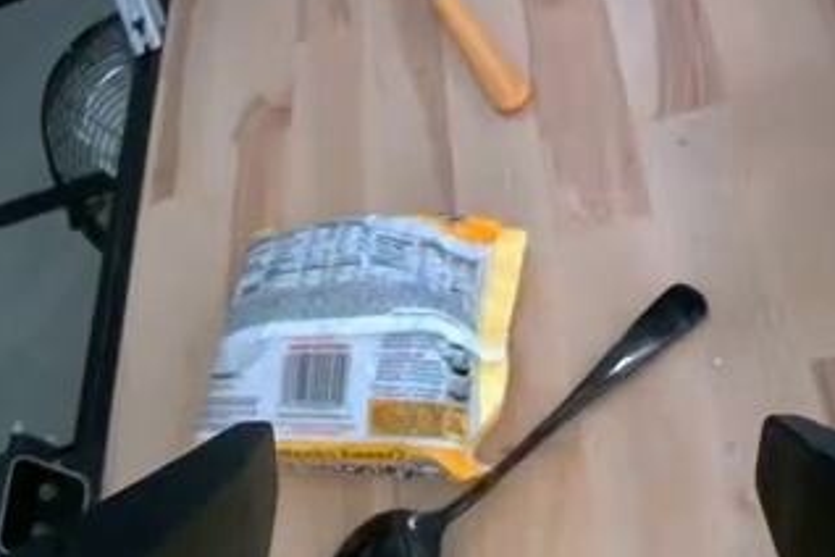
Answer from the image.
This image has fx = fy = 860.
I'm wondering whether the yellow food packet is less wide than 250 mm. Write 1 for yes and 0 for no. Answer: 1
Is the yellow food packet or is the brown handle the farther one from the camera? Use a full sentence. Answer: Between the yellow food packet and the brown handle, the more distant from the lens is the brown handle.
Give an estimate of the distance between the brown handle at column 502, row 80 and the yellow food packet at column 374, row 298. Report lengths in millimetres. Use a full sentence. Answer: The segment joining the brown handle at column 502, row 80 and the yellow food packet at column 374, row 298 has a length of 146 mm.
